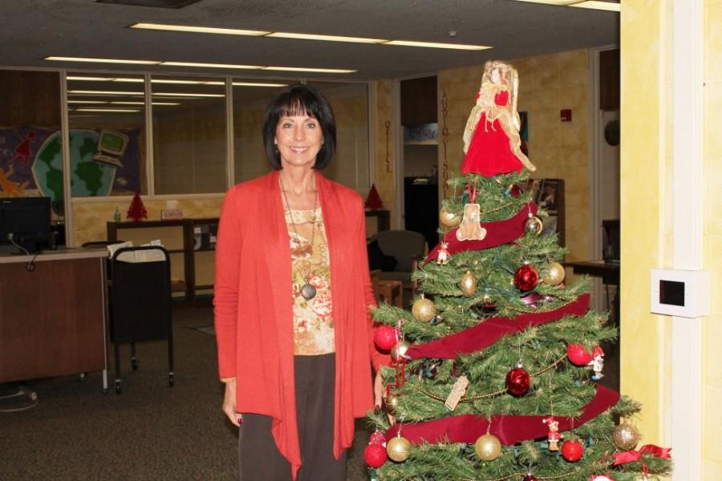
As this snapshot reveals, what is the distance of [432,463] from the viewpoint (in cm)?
234

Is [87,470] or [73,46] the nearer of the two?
[87,470]

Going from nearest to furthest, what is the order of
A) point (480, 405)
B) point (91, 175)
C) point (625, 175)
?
point (480, 405) → point (625, 175) → point (91, 175)

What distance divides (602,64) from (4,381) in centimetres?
605

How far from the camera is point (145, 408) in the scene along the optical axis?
561 centimetres

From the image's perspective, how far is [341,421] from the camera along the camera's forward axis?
8.29 ft

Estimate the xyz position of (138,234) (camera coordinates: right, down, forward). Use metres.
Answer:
(-2.53, -0.07, 9.80)

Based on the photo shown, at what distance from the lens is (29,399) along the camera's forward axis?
5.83 metres

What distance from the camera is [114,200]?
9.89 meters

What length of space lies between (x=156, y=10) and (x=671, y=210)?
4527mm

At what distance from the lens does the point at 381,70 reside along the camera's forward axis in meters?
10.2

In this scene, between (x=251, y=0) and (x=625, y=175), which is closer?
(x=625, y=175)

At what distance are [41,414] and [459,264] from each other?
13.1 feet

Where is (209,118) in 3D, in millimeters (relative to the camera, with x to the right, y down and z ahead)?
(-1866, -1510, 10656)

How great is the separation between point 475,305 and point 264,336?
0.60m

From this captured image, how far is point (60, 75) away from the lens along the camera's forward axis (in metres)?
9.50

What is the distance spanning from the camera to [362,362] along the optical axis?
8.41ft

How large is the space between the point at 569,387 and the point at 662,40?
1077 millimetres

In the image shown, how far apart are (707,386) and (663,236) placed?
47cm

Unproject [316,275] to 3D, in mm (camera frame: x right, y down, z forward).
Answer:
(-129, 101, 2504)

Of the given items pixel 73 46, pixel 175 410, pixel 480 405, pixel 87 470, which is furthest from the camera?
pixel 73 46

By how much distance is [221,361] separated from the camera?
253cm

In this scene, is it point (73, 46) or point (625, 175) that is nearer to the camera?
point (625, 175)
